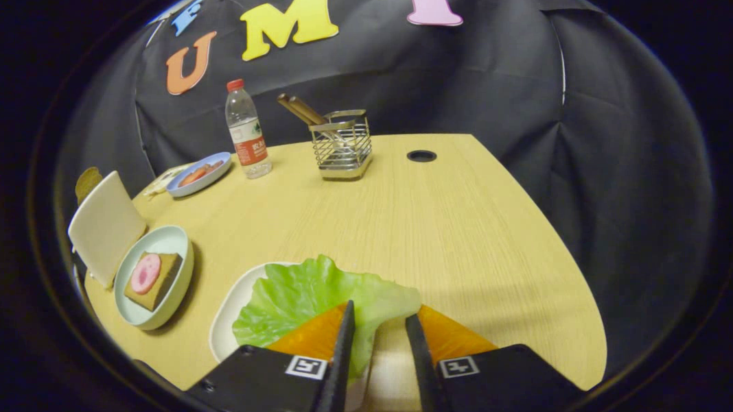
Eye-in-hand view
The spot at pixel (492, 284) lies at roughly 15.2 centimetres from the camera.
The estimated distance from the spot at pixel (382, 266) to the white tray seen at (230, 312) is 15.6 centimetres.
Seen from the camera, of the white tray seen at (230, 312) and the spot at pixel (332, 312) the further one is the white tray seen at (230, 312).
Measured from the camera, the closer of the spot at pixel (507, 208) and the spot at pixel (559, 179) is the spot at pixel (507, 208).
